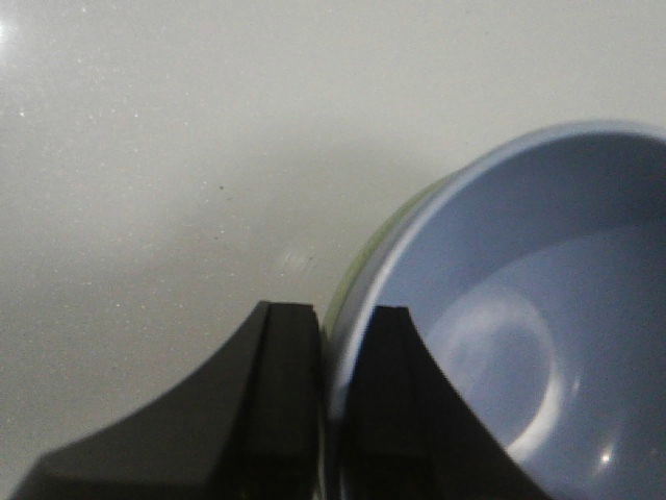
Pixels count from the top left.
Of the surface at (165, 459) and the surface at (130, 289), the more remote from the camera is the surface at (130, 289).
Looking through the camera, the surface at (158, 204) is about 16.8 cm away.
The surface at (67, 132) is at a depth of 16.3 cm.
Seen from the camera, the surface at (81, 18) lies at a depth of 16.6 cm.
